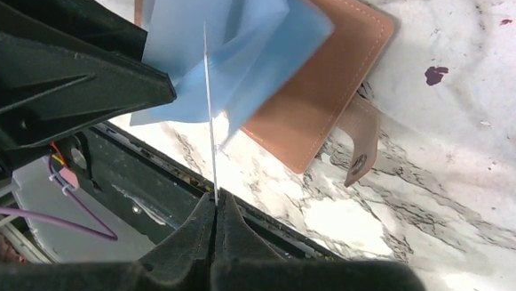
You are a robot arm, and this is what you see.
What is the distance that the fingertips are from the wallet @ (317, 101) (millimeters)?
83 millimetres
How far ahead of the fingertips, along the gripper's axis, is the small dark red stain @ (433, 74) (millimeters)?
42 millimetres
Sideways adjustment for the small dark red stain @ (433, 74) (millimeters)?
93 millimetres right
